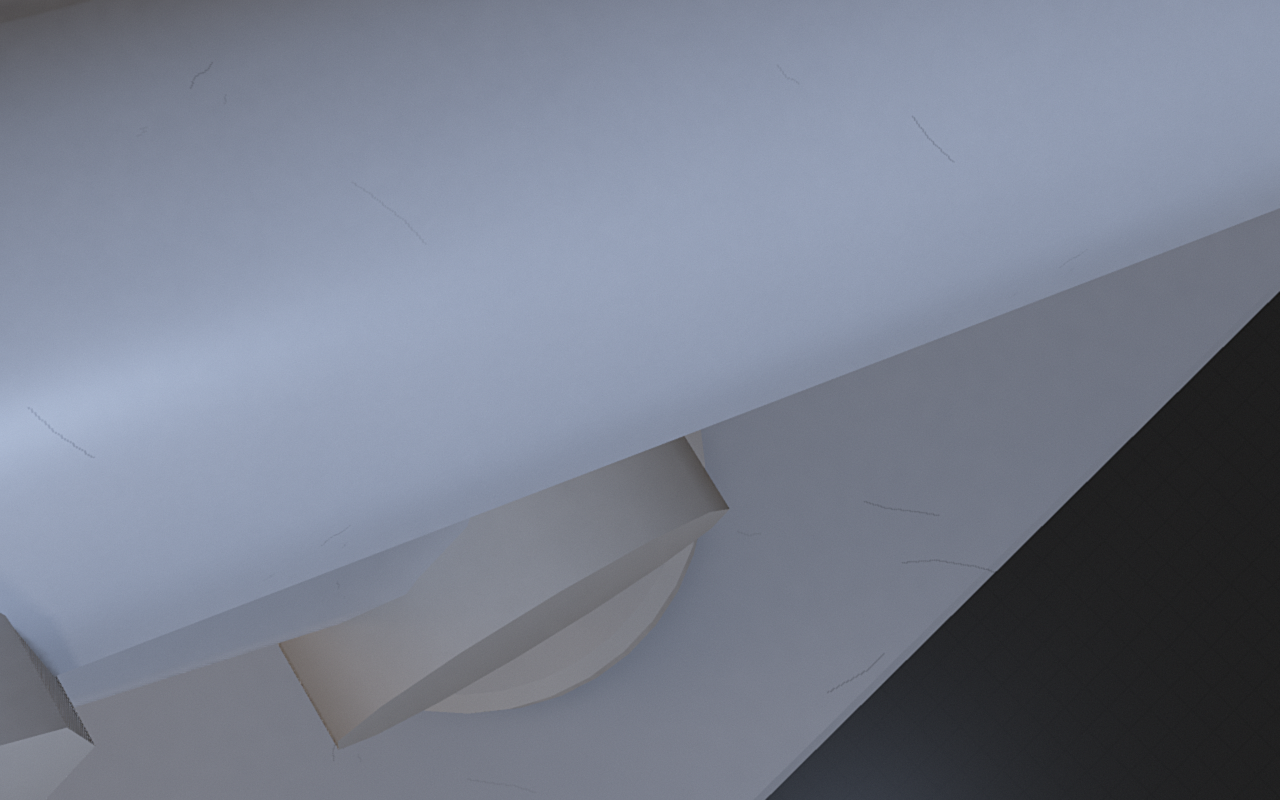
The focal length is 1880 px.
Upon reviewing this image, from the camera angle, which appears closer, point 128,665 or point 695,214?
point 695,214

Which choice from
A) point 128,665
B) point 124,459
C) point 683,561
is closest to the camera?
point 124,459

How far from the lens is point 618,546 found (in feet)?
0.98

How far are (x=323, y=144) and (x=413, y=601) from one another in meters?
0.15

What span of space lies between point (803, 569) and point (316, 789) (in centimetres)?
12.4

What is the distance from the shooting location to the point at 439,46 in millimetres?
165

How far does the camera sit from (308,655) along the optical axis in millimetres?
311

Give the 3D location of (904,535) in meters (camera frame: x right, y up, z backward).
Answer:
(0.062, -0.032, -0.441)

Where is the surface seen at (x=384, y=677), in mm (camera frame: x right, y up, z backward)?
(-41, -44, -299)

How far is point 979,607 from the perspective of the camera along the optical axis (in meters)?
1.16

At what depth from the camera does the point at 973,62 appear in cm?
18.2

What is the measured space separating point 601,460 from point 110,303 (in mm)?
55

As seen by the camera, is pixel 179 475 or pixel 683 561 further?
pixel 683 561

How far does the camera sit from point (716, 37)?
6.78 inches

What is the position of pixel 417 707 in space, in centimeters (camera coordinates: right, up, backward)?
(-4.1, -5.6, -34.4)

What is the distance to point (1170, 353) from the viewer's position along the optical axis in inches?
17.53

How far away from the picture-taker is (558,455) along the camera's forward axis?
7.14 inches

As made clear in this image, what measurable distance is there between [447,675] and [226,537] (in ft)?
0.52

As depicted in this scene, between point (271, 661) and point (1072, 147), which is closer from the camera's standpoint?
point (1072, 147)

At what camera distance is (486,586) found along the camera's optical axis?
11.60 inches

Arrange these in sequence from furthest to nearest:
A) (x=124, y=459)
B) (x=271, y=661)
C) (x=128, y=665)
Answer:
(x=271, y=661) > (x=128, y=665) > (x=124, y=459)

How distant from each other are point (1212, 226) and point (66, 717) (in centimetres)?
13.6

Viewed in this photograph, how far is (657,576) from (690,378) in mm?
229
